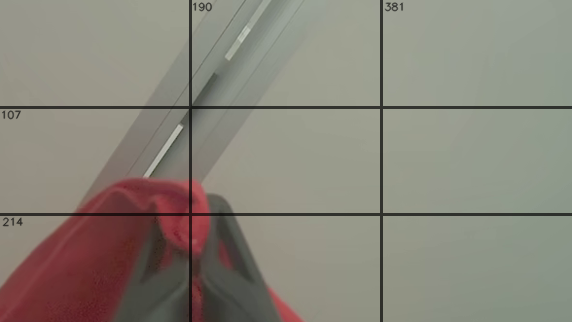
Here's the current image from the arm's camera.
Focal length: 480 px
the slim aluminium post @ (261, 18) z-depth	13 in
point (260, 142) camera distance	15 in
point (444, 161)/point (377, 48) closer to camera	point (377, 48)
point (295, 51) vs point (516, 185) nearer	point (295, 51)
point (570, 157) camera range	21 in
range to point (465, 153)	18 in
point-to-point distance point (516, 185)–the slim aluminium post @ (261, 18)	12 in
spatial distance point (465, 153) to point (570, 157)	5 in
